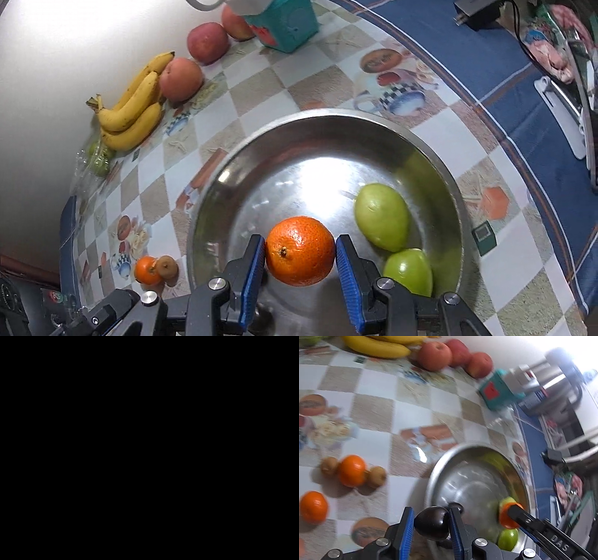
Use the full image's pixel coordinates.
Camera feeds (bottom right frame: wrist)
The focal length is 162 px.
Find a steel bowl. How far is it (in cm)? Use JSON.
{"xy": [440, 468], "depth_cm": 20.8}
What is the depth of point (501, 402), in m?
0.33
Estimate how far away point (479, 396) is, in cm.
35.9
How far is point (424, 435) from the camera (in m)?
0.25
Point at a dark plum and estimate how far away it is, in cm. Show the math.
Pixel: (431, 526)
Endpoints: (431, 506), (431, 540)
Span in pixels = 540 − 506 = 34 px
True span ≈ 2.6 cm
Depth = focal length × true span / span in pixels = 162 × 2.6 / 34 = 12.4 cm
